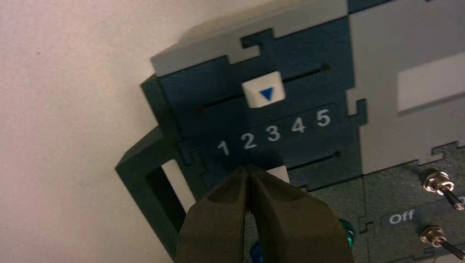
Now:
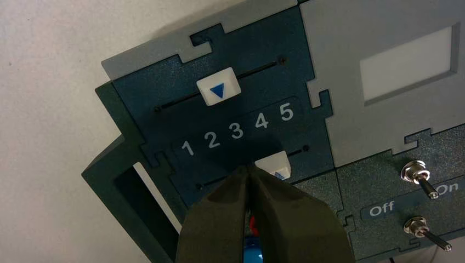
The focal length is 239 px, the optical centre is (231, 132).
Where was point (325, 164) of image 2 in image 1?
[354, 171]
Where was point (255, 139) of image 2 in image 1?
[290, 143]
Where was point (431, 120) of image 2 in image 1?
[459, 134]
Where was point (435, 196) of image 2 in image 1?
[461, 207]
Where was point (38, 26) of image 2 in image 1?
[70, 17]
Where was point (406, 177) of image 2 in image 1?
[429, 187]
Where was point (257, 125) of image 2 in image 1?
[294, 129]
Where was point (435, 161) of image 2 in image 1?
[458, 174]
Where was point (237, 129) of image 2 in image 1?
[274, 132]
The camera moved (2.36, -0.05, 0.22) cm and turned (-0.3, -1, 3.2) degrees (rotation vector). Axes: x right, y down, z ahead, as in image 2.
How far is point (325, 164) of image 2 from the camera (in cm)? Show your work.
In image 1: (354, 171)
Lens distortion: small
With the camera's turn undone = (354, 171) rotated by (0.3, 1, -3.2) degrees = (361, 163)
Parallax in x = 361 - 325 = 36 px
Pixels from centre = 361 - 231 = 130 px
Depth = (focal length * move right - pixels from centre * move ahead) / parallax = (239 * 2.36 - 130 * 0.22) / 36 = (564.04 - 28.6) / 36 = 535.44 / 36 = 14.9 cm
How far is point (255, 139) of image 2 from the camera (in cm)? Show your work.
In image 1: (290, 143)
Lens distortion: small
With the camera's turn undone = (290, 143) rotated by (0.3, 1, -3.2) degrees = (295, 138)
Parallax in x = 295 - 255 = 40 px
Pixels from centre = 295 - 231 = 64 px
Depth = (focal length * move right - pixels from centre * move ahead) / parallax = (239 * 2.36 - 64 * 0.22) / 40 = (564.04 - 14.08) / 40 = 549.96 / 40 = 13.7 cm
